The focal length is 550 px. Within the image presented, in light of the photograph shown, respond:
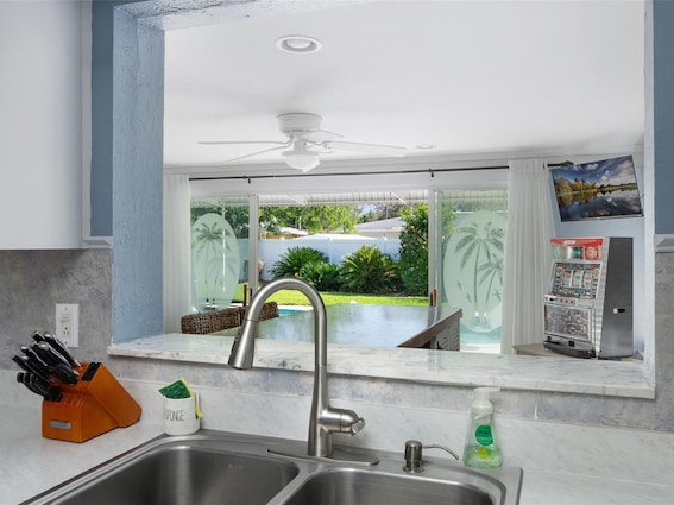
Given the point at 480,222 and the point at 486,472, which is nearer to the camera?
the point at 486,472

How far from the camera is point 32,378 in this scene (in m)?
1.27

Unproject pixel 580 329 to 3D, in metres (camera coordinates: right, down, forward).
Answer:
(1.52, 0.48, 3.44)

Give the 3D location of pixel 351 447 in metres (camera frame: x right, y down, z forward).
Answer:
(0.03, 0.43, 1.24)

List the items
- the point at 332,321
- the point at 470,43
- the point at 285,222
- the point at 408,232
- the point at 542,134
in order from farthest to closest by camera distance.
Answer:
the point at 285,222, the point at 408,232, the point at 542,134, the point at 332,321, the point at 470,43

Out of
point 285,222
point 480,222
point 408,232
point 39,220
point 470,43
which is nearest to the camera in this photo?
point 39,220

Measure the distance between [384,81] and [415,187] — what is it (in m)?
2.70

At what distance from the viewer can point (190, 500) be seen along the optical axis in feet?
4.01

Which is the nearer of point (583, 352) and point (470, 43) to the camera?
point (470, 43)

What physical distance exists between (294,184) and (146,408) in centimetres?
507

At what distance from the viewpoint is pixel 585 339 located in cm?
341

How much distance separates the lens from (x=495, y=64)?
2.95 m

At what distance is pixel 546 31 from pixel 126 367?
2.26m

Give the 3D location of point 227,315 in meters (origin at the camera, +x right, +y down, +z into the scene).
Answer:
(-0.80, 0.46, 4.06)

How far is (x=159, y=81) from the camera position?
1.65 metres

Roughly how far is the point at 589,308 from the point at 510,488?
2.71m

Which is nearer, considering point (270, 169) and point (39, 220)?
point (39, 220)

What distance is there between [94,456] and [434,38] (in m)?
2.24

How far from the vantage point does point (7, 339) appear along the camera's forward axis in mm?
1619

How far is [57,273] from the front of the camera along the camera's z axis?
1.55 metres

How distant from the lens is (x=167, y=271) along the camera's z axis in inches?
263

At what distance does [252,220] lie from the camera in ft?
21.6

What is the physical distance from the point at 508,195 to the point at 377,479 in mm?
4852
